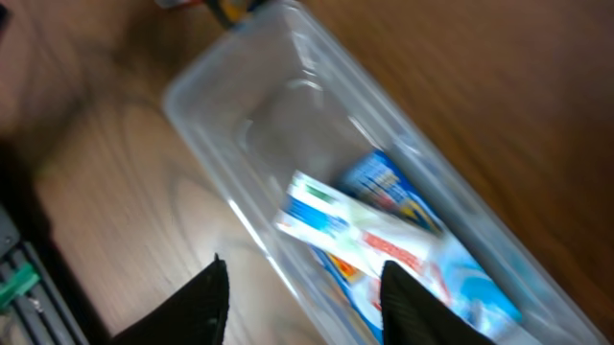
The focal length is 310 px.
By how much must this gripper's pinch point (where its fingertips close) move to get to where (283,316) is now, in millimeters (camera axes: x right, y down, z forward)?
(-20, 107, 208)

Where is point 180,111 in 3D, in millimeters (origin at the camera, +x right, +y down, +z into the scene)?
(-102, -49, 256)

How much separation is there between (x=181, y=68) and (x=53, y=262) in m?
0.264

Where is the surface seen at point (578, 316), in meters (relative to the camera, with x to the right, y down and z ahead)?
(0.231, 0.123, 0.260)

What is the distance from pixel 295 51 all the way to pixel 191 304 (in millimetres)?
269

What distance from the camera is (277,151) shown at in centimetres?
32.2

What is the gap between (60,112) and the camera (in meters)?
0.377

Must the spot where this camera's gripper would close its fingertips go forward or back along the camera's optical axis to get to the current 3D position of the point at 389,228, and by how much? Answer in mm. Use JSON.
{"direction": "forward", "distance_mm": 139}

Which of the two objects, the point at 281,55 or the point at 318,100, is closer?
the point at 281,55

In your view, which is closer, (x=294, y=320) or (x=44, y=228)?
(x=294, y=320)

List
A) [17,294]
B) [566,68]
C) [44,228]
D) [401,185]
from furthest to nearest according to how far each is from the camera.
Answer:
1. [44,228]
2. [17,294]
3. [566,68]
4. [401,185]

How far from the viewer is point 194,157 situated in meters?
0.339

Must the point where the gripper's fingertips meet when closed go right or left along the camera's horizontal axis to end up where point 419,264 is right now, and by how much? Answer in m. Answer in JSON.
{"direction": "right", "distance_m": 0.088}

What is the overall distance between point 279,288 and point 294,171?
0.386 feet

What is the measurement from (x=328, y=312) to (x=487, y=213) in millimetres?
174

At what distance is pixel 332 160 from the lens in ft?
1.018

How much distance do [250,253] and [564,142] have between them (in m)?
0.311

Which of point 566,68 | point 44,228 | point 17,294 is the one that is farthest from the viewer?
point 44,228

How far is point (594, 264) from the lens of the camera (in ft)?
0.863

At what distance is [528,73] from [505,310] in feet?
0.700

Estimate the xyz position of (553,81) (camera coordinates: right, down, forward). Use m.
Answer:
(0.230, -0.083, 0.285)

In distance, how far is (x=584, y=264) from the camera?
264 mm

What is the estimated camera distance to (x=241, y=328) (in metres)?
0.308

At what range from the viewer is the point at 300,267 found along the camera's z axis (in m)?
0.305

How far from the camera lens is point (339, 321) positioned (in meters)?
0.292

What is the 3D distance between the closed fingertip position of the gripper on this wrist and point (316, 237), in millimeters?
158
